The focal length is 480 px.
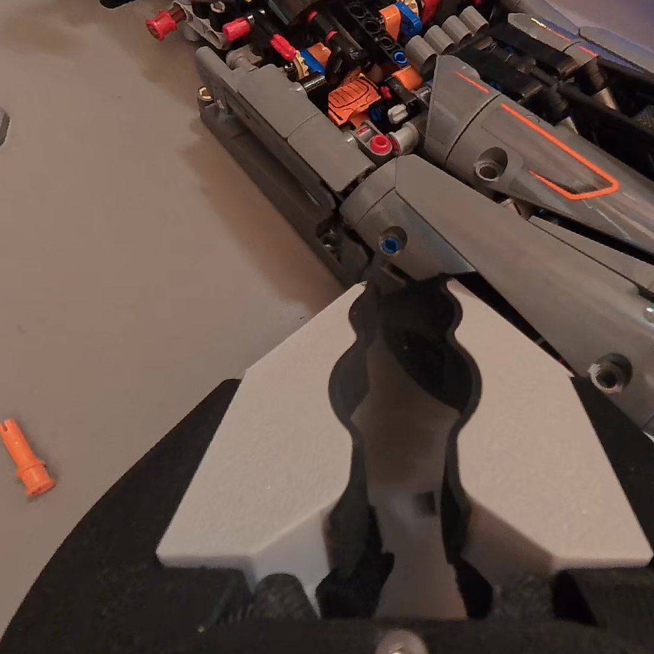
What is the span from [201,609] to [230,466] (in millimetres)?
22

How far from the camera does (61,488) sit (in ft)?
0.534

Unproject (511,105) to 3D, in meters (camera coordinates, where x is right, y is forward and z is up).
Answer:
(0.050, 0.121, 0.060)

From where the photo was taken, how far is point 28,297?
0.584 ft

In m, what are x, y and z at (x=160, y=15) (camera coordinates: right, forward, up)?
(-0.058, 0.189, 0.115)

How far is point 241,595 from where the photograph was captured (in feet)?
0.209

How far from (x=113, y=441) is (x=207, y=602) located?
11.8 cm

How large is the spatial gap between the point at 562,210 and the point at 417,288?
4.4 cm

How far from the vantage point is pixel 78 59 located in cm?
20.4

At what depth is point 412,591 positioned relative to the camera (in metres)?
0.158

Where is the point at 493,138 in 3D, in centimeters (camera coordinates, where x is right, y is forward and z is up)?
(4.5, 12.1, 5.0)

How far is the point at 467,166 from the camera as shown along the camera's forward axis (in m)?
0.125

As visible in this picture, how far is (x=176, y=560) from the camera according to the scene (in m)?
0.067

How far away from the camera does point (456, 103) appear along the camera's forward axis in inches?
4.98

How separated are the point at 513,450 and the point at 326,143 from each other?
0.348 ft

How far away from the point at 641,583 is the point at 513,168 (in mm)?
98

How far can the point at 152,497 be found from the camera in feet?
0.248
